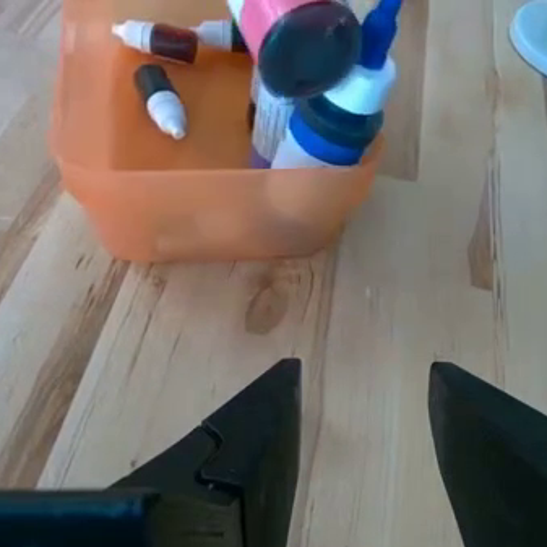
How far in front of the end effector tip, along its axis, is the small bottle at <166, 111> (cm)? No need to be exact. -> That'd be 20 centimeters.
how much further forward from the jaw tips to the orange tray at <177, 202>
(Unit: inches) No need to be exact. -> Approximately 4 inches.
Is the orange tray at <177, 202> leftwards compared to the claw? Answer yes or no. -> Yes
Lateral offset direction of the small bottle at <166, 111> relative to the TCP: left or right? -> Confirmed: left.
